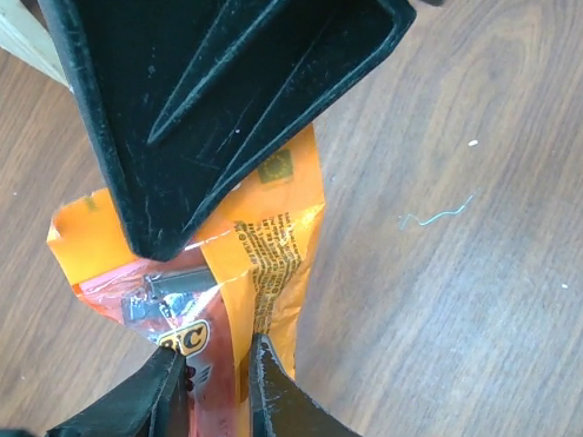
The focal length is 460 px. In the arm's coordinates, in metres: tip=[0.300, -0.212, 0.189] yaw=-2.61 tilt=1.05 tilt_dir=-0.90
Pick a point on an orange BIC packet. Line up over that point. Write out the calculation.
Orange BIC packet: at (234, 284)
Where the gripper would land: (287, 350)
Error right in the image ~ 0.012 m, after correcting for the viewing angle (in raw pixels, the point is left of the landing spot)
Error up in the image ~ 0.014 m
Image right, in the arm's axes = (cos(yaw), sin(yaw)) = (cos(-2.61), sin(-2.61)) = (-0.862, -0.507)
Image up, in the arm's axes = (-sin(yaw), cos(yaw)) = (0.507, -0.862)
Move = error right * image right + error up * image up = 0.012 * (-0.862, -0.507) + 0.014 * (0.507, -0.862) = (-0.003, -0.018) m
New position = tip + move = (0.300, -0.212) + (-0.003, -0.018) = (0.297, -0.230) m
Distance to move = sqrt((-0.003)**2 + (-0.018)**2) = 0.018 m
Lined up before the move (within 0.02 m)? 0.018 < 0.02, so yes
